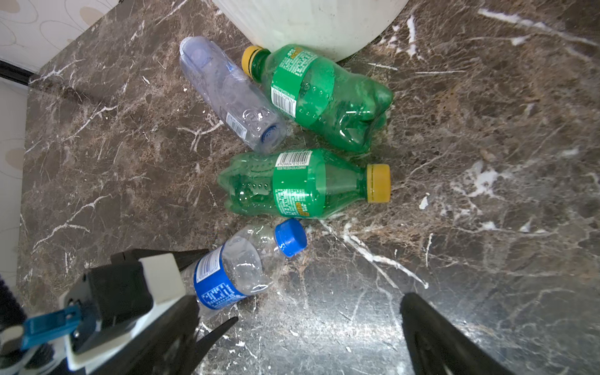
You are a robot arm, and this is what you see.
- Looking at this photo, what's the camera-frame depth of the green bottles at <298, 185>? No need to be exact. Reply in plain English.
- The estimated depth of the green bottles at <298, 185> from the camera is 0.17 m.
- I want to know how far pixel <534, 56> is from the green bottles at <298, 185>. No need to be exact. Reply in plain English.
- Between pixel <534, 56> and the green bottles at <298, 185>, the distance is 0.21 m.
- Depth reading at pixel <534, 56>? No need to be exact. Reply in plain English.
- Pixel <534, 56> has a depth from the camera of 0.17 m.
